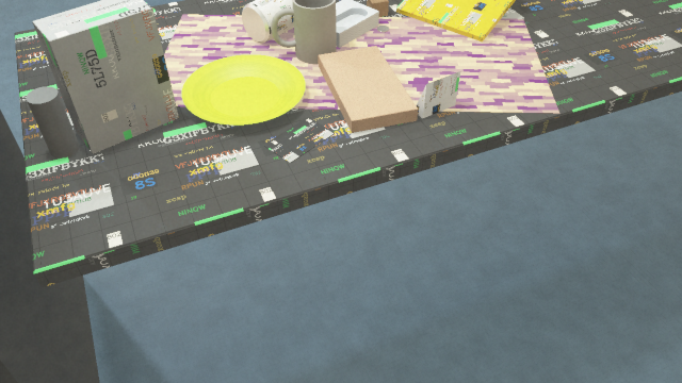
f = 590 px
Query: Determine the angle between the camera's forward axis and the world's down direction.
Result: 46°
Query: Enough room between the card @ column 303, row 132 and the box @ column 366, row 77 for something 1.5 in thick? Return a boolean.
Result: False
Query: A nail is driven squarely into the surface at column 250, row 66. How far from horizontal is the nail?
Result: 67°
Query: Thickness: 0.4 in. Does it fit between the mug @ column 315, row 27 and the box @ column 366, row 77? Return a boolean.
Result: False
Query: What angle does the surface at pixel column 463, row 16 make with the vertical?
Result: 76°
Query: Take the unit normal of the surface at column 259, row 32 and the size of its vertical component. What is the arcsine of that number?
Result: 0°
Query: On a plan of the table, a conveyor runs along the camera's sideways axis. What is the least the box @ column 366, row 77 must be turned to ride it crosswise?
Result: 16°
